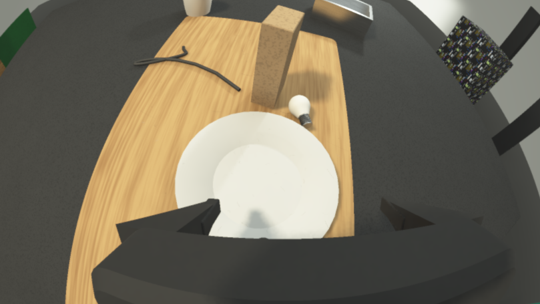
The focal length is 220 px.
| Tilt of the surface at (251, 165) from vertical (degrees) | 90 |
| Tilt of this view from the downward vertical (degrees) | 29 |
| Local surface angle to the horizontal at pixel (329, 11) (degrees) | 90 |
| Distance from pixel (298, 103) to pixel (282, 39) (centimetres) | 7.5 |
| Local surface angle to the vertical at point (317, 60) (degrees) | 90 |
